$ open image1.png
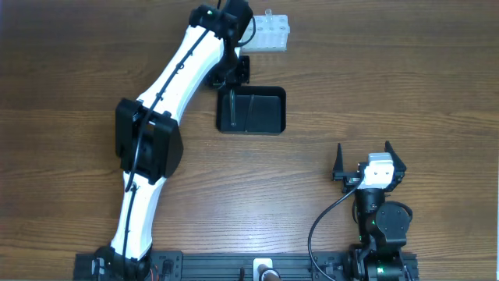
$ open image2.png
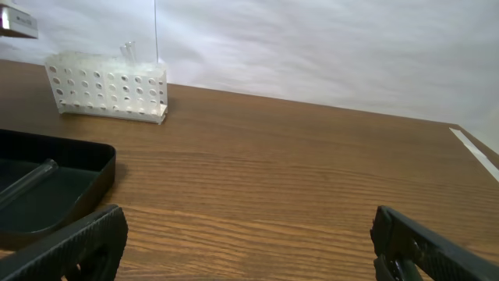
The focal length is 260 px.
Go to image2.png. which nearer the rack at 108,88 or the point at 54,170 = point at 54,170
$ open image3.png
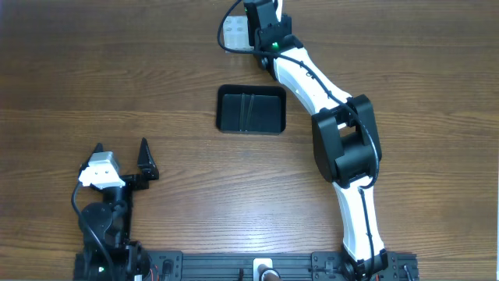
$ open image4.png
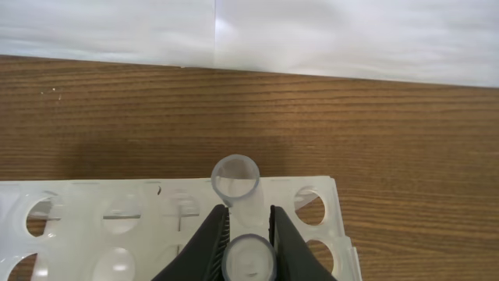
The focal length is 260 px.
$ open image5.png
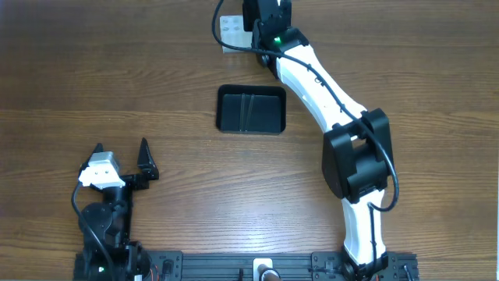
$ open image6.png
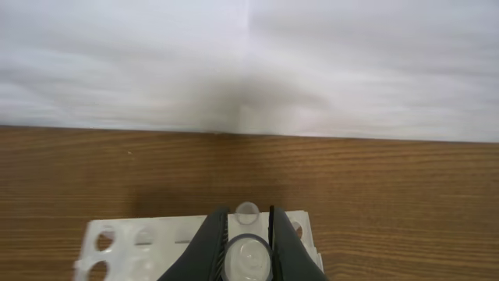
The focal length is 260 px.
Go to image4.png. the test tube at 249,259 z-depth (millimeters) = 75
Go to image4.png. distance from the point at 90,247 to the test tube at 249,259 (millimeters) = 87
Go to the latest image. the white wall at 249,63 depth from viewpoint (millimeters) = 268
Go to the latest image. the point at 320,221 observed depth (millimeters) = 304
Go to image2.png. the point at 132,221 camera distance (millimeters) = 284
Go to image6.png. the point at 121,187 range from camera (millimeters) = 313
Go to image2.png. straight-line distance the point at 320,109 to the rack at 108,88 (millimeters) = 451
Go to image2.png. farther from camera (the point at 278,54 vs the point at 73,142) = point at 278,54
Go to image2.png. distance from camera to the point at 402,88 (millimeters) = 609
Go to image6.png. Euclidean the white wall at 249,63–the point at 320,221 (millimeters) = 200
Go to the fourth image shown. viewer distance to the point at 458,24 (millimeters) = 228
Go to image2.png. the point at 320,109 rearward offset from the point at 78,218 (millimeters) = 362
